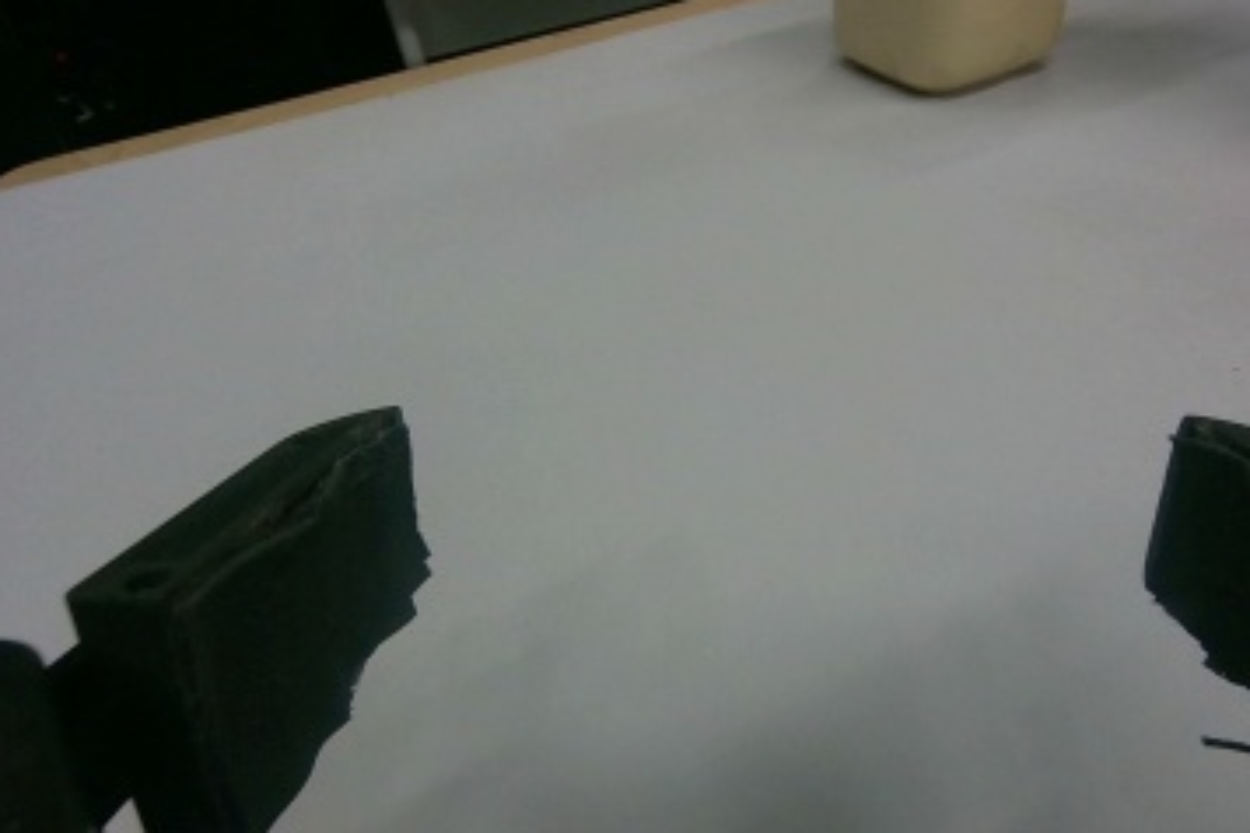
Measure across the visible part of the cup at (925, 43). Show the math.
Real size ≈ 9.4 cm
Edges: (838, 43), (1052, 43)
Size in the image = 1052 − 838 = 214 px
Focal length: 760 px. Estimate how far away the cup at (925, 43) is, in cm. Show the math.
Distance = focal length × real size / size in the image = 760 × 9.4 / 214 = 33.4 cm
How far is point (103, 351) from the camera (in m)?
0.24
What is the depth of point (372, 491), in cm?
8.0
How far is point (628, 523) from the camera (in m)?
0.18
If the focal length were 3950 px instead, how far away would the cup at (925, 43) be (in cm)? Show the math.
Distance = focal length × real size / size in the image = 3950 × 9.4 / 214 = 173.5 cm
